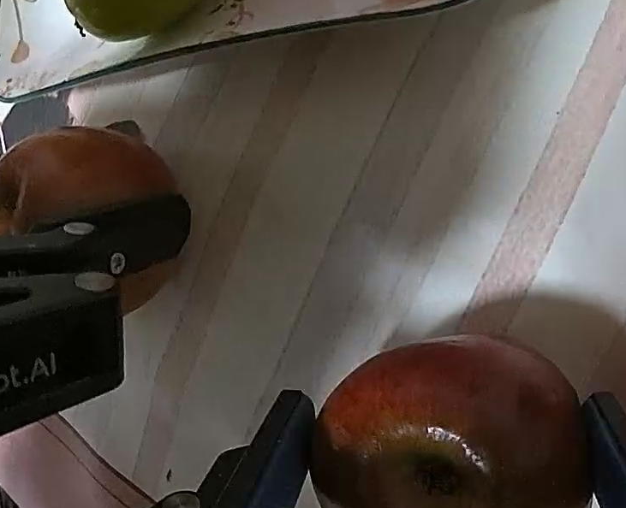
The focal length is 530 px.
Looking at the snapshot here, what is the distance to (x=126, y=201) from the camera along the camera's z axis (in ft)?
0.42

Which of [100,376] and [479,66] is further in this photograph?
[479,66]

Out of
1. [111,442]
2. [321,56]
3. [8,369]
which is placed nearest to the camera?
[8,369]

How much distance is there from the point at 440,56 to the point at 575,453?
11.4 cm

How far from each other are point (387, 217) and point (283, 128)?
45 mm

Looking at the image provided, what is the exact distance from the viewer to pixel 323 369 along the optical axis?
158 mm

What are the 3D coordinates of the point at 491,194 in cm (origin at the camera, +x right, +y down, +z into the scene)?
(4.8, -1.7, 13.8)

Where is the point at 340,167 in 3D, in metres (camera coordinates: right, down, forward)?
(0.008, -0.026, 0.156)

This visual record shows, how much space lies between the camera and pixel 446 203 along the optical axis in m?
0.14

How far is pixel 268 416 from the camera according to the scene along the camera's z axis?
10.4 centimetres

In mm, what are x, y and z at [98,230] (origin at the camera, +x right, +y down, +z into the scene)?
(-49, -5, 113)

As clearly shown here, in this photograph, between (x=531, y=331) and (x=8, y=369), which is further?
(x=531, y=331)

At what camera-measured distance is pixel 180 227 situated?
14.5 cm

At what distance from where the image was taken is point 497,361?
9.9 cm

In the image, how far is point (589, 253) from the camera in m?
0.13

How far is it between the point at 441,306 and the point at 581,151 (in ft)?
0.19

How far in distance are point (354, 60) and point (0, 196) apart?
11.4cm

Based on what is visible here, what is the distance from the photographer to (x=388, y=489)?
8.9 cm

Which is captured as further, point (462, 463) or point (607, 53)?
point (607, 53)

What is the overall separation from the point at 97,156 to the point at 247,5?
0.218 feet

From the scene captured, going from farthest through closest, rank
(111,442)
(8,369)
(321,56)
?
(111,442)
(321,56)
(8,369)

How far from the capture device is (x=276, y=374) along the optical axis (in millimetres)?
164

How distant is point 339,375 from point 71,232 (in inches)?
3.49
